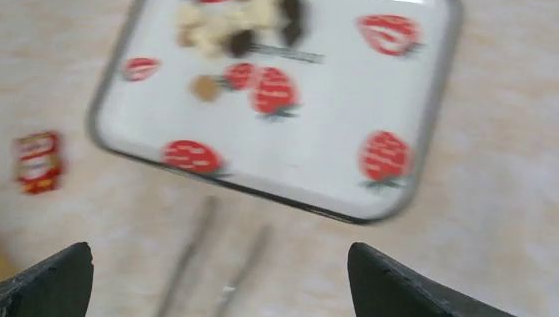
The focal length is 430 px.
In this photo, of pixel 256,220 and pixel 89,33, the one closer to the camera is pixel 256,220.
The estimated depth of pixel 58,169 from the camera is 0.47 meters.
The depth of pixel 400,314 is 0.11 meters.
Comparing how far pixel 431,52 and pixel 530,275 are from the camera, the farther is pixel 431,52.
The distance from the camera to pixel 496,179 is 0.42 meters.
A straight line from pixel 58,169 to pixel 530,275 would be 0.49 meters long.
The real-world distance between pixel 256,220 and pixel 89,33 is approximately 0.32 meters.
